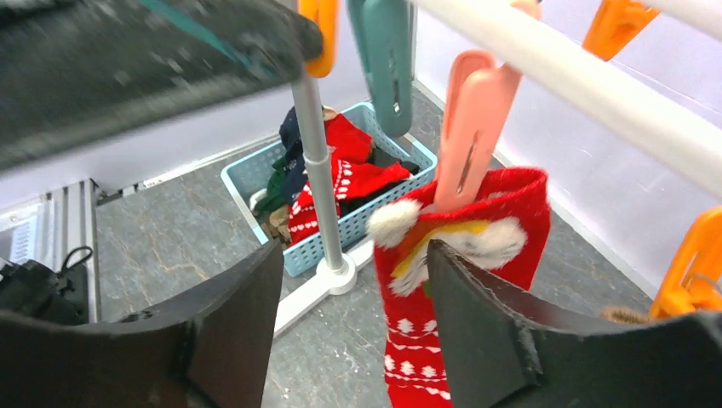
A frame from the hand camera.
1. Looking at the gripper, is the orange peg located at (622, 17) off to its left or its right?
Right.
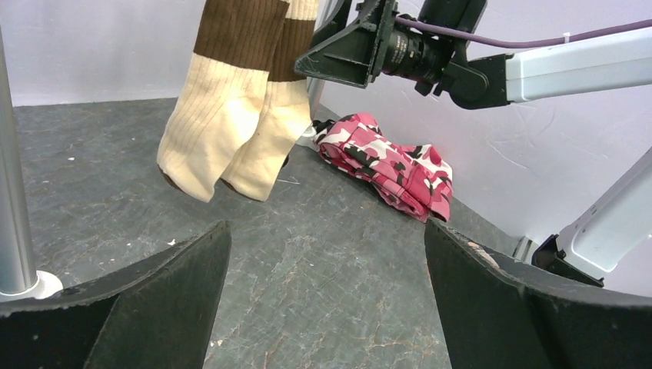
2. Looking at the gripper, is the sock located at (216, 114) off to its left or its right?
Left.
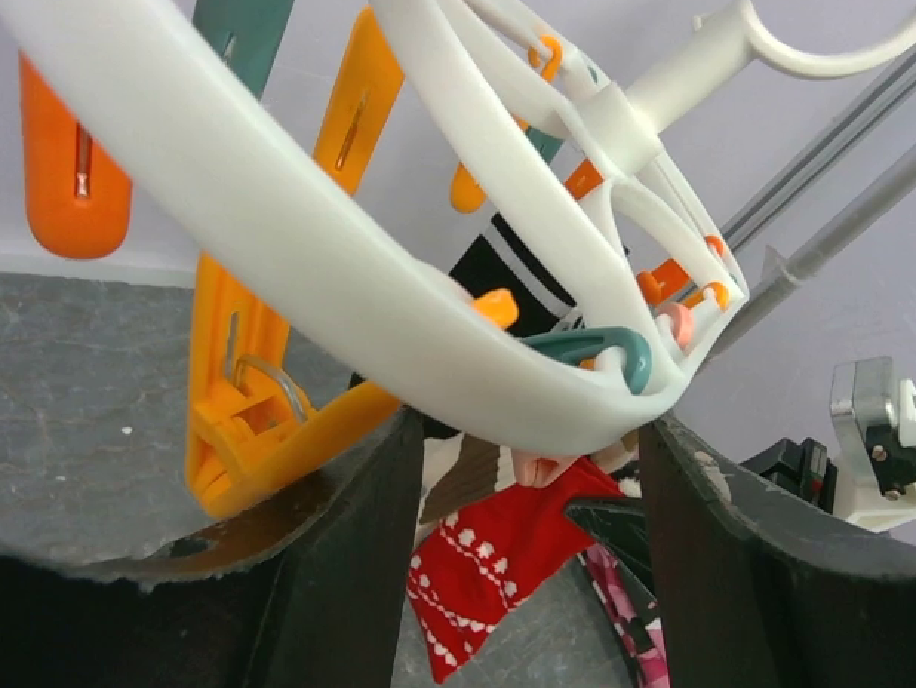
3. Looking at the gripper, is the red sock off to its left or its right?
Left.
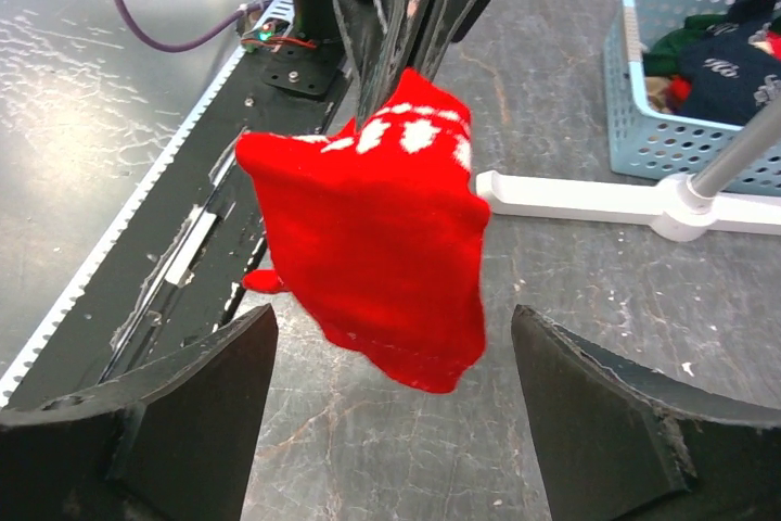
4. Looking at the gripper, is the blue basket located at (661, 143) off to its left or its right?
Right.
